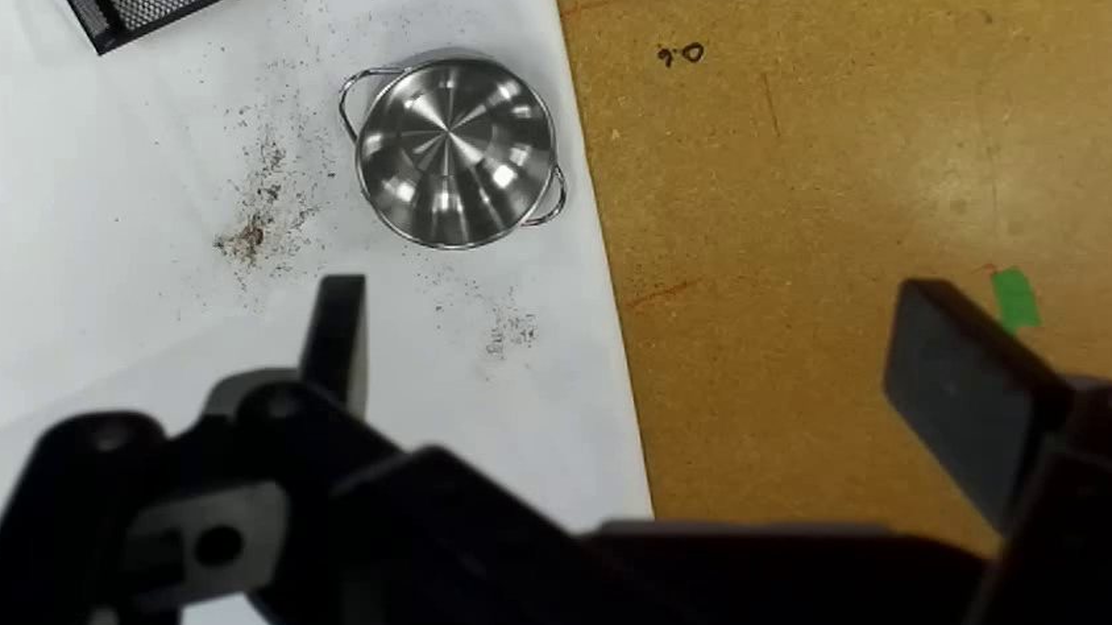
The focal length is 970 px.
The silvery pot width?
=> 128 mm.
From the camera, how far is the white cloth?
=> 616 mm.
